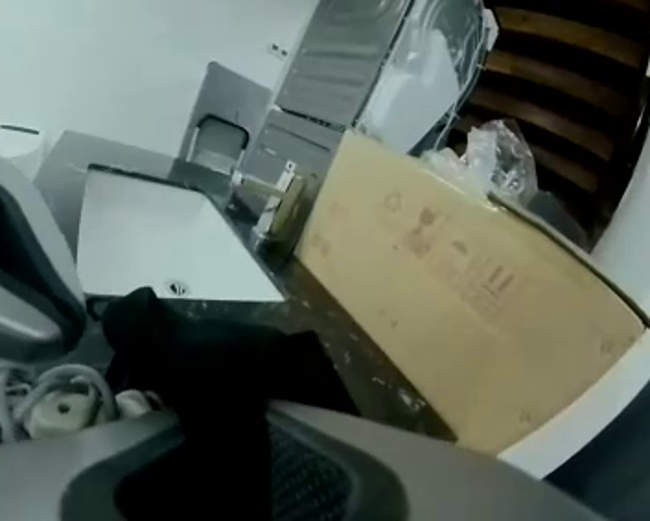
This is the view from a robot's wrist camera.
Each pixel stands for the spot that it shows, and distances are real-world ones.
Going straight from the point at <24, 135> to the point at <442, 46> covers 252 centimeters.
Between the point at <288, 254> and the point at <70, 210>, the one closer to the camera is the point at <70, 210>.
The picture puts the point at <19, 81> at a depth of 96 centimeters.
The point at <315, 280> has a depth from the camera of 54 centimeters.
